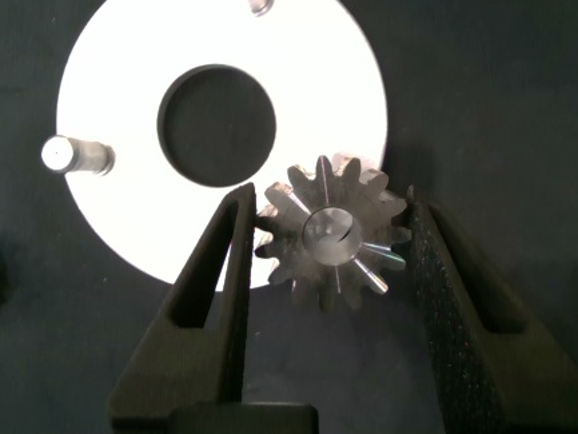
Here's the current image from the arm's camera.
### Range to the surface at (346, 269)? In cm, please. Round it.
11 cm

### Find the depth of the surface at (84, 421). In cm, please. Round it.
20 cm

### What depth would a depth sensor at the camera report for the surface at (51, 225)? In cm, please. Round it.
19 cm

